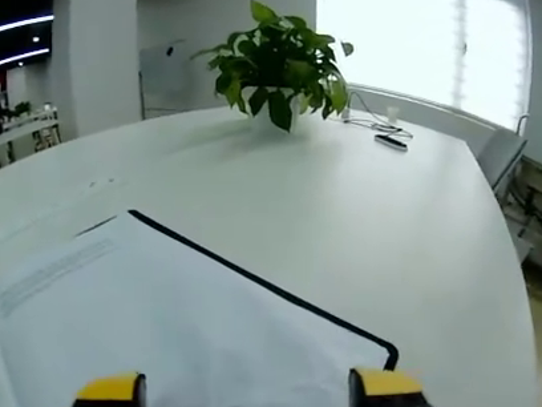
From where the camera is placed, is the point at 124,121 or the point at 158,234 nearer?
the point at 158,234

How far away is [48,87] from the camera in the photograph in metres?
4.361

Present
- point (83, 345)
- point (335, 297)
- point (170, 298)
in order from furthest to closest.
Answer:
point (335, 297) > point (170, 298) > point (83, 345)

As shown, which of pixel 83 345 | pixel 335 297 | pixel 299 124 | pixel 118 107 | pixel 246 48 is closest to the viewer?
pixel 83 345

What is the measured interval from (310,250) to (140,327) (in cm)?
16.7

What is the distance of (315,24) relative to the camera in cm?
202.5

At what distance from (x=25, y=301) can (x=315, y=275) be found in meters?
0.248

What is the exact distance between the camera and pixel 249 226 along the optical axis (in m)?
0.294

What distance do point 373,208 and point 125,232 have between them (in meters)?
0.304

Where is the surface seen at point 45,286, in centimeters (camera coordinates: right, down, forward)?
(-18.6, 6.2, 16.8)

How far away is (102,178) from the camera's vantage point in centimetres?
41.8

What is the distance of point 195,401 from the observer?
0.110 m

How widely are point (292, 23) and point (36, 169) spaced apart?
0.781 metres

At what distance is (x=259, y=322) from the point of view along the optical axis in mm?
163

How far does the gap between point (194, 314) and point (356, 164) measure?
1.496 feet

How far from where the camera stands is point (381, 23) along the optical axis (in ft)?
5.772

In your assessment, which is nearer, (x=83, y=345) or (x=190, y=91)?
(x=83, y=345)

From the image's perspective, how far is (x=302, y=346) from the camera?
14.7 cm

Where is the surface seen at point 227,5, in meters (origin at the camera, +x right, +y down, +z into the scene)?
(-0.378, -2.055, 2.327)

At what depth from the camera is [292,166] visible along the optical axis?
0.483 metres

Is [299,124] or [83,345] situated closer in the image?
[83,345]

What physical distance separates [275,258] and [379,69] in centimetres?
220.3

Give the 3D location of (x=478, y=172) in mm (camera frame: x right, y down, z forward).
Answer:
(640, -123, 686)
